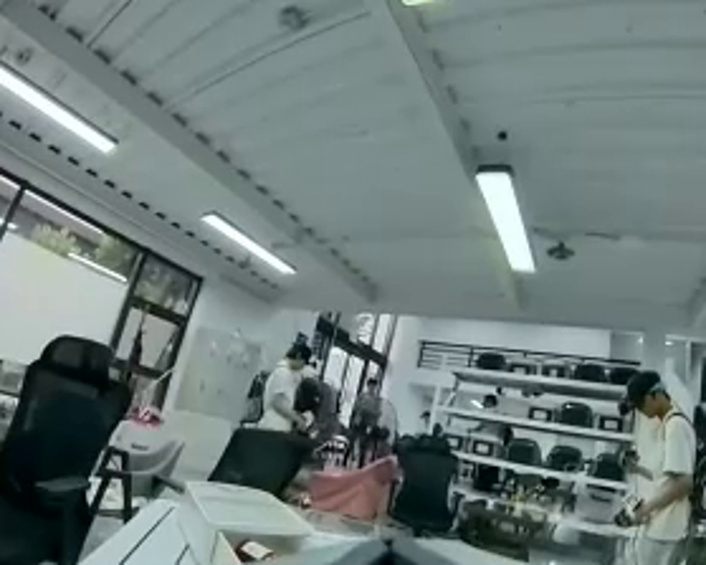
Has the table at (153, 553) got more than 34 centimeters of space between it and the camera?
yep
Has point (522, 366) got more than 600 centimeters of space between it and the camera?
nope
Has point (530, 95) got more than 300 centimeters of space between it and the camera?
nope
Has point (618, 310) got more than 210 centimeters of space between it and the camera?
yep
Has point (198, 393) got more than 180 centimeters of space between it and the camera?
yep
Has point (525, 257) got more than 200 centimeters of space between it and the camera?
yep
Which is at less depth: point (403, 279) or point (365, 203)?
point (365, 203)
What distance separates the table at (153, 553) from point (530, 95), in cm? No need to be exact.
233
